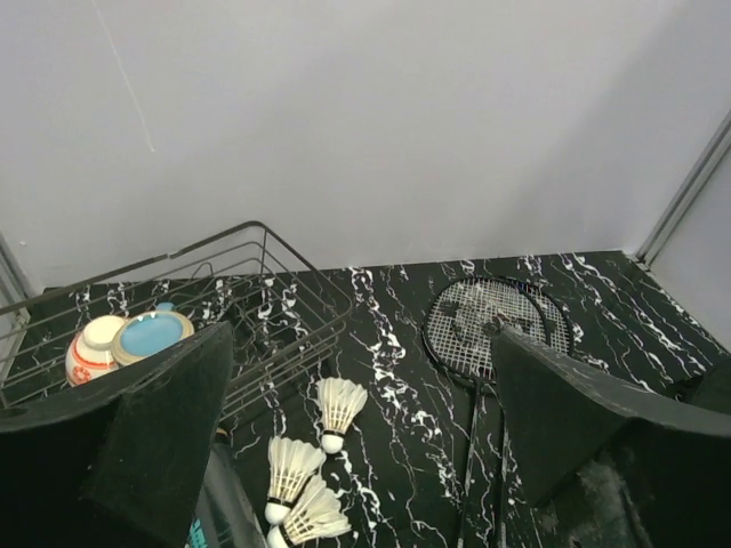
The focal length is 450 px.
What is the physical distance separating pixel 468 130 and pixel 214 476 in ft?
1.90

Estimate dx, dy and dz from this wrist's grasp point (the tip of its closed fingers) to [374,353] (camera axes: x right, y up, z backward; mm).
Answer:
(12, -94, -522)

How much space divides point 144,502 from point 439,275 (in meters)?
0.76

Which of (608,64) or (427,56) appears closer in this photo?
(427,56)

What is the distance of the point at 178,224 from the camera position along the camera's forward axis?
67.8 centimetres

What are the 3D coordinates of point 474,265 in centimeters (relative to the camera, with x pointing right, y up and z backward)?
(20.8, 2.5, -86.3)

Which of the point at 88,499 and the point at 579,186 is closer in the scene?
the point at 88,499

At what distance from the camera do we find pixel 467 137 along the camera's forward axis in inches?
27.22

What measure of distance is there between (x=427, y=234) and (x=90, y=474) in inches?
29.97

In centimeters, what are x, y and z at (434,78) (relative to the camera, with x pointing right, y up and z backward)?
(9.4, 27.8, -61.5)

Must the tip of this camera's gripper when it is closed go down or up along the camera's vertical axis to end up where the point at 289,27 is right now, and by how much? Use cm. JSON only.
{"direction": "up", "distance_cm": 32.0}

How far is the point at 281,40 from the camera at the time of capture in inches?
21.20

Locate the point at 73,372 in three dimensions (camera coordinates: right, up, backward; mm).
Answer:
(-350, -113, -525)

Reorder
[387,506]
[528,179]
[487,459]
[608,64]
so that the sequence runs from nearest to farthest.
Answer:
[387,506] → [487,459] → [608,64] → [528,179]

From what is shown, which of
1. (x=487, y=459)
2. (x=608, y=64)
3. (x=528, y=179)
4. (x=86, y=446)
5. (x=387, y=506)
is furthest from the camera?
(x=528, y=179)

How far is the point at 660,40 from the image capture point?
0.66 meters

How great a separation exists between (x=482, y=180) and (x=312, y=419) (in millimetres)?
474

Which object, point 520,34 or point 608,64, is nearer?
point 520,34

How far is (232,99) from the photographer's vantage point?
0.57 meters

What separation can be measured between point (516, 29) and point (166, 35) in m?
0.45

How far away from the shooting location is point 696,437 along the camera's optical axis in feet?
0.20

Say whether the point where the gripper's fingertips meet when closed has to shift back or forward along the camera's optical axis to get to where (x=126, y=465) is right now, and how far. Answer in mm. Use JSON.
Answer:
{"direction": "back", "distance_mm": 65}

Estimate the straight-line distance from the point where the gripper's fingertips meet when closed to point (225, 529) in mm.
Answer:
371

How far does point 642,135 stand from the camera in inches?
30.25

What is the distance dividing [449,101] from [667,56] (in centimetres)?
35.3

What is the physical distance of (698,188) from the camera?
2.804 ft

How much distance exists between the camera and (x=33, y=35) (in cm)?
48.0
